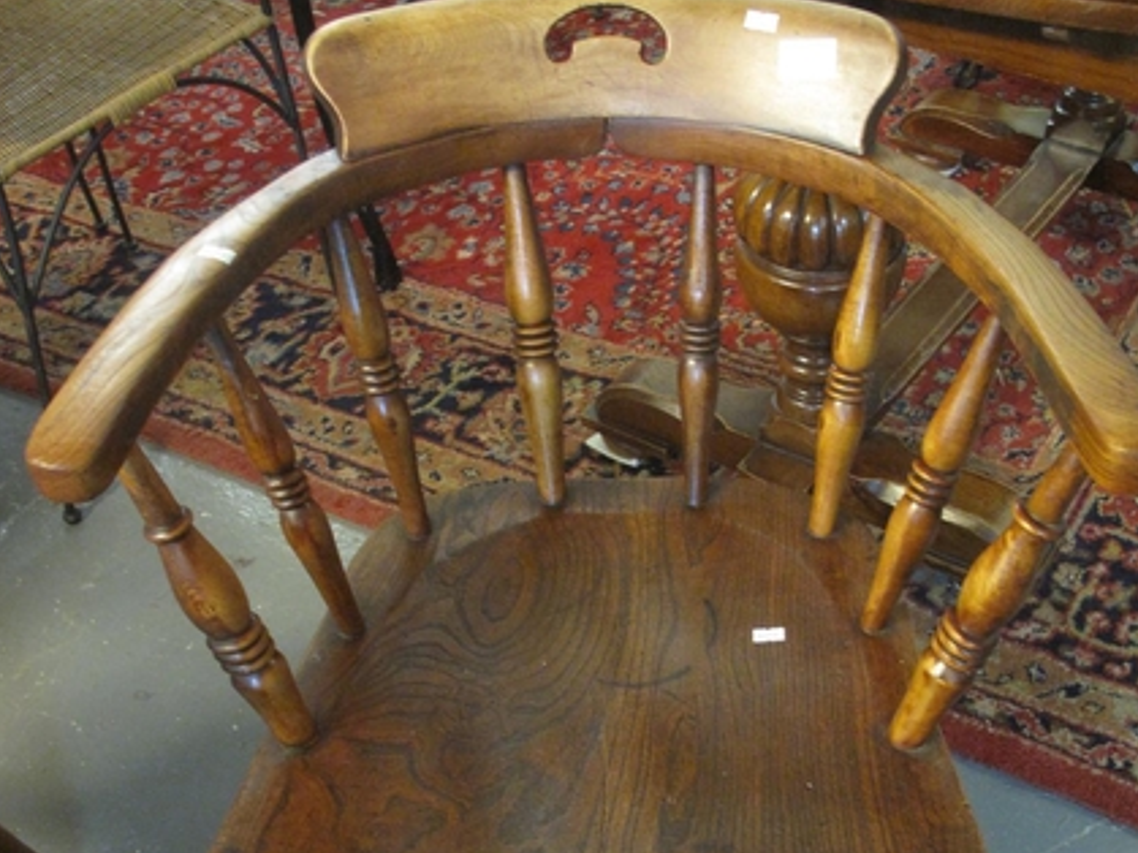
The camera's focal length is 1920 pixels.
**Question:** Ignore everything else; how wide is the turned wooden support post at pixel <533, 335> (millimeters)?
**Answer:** 28 mm

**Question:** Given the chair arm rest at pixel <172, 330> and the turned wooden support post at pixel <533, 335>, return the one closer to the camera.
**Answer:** the chair arm rest

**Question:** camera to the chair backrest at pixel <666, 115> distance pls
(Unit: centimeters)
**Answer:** 124.1 cm

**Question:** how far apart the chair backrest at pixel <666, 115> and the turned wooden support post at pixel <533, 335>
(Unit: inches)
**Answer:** 6.8 in

